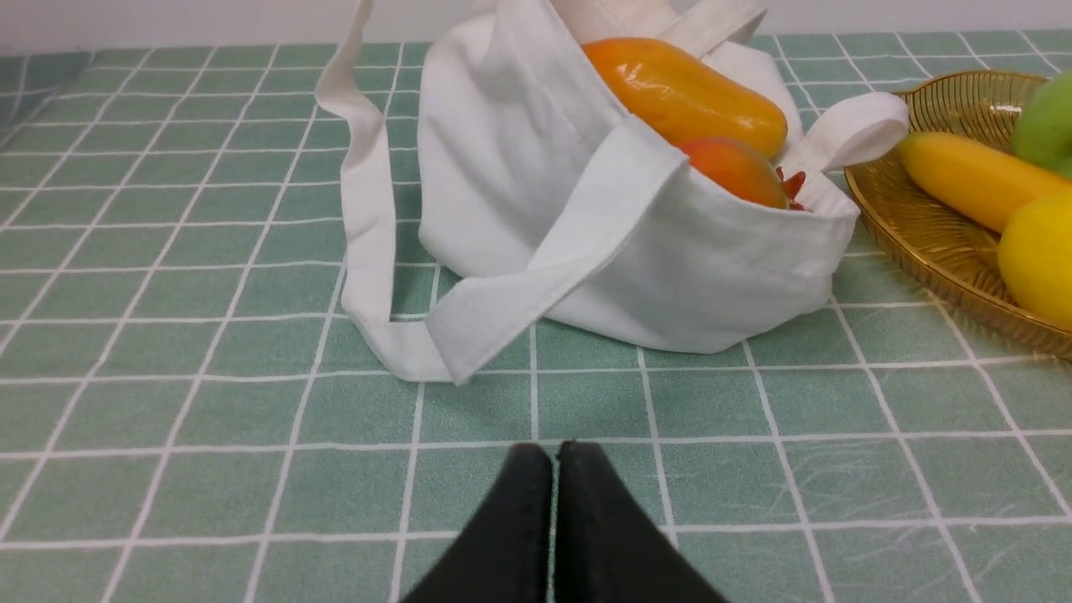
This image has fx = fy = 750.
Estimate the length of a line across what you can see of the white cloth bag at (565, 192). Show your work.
True size ≈ 22.2 cm
Endpoints: (341, 192), (842, 192)
Size in the image = 842 − 341 = 501 px
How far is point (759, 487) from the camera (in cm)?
27.7
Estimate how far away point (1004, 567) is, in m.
0.254
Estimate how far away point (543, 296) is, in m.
0.221
